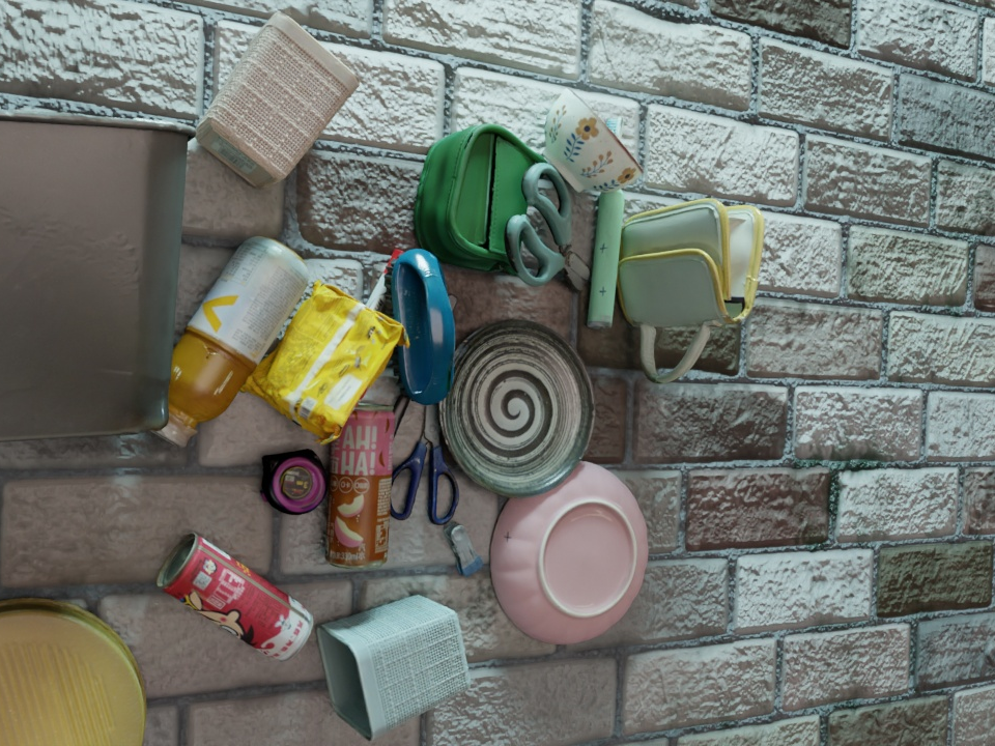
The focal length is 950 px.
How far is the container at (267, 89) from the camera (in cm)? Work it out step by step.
Endpoints: (320, 44), (227, 165)
Physical size ≈ 13.1 cm
Apparent size = √((320 - 227)² + (165 - 44)²) = 153 px
Depth = focal length × physical size / apparent size = 950 × 13.1 / 153 = 81.3 cm
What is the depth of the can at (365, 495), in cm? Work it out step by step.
Endpoints: (364, 405), (355, 567)
Physical size ≈ 14.8 cm
Apparent size = √((364 - 355)² + (567 - 405)²) = 162 px
Depth = focal length × physical size / apparent size = 950 × 14.8 / 162 = 86.8 cm
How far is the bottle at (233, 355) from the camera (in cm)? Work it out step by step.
Endpoints: (286, 247), (162, 437)
Physical size ≈ 19.3 cm
Apparent size = √((286 - 162)² + (437 - 247)²) = 227 px
Depth = focal length × physical size / apparent size = 950 × 19.3 / 227 = 80.8 cm
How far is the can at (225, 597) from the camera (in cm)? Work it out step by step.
Endpoints: (170, 556), (305, 642)
Physical size ≈ 13.9 cm
Apparent size = √((305 - 170)² + (642 - 556)²) = 160 px
Depth = focal length × physical size / apparent size = 950 × 13.9 / 160 = 82.5 cm
